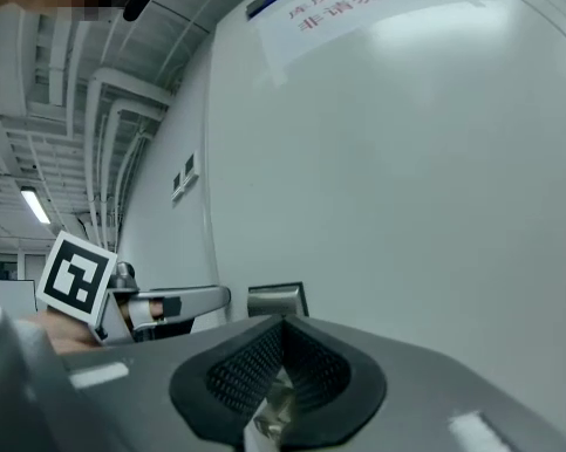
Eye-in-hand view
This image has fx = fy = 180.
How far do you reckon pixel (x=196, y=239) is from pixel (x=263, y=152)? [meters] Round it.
About 0.34 m.
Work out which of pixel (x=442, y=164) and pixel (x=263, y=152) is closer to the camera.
Pixel (x=442, y=164).
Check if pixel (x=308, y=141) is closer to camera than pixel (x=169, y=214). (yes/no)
Yes.
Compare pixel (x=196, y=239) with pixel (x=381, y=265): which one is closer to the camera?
Pixel (x=381, y=265).
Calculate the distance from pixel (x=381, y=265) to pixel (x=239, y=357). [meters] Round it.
About 0.11 m.
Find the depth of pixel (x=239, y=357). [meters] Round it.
About 0.06 m.
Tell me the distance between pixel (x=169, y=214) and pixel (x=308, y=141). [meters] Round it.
About 0.63 m.
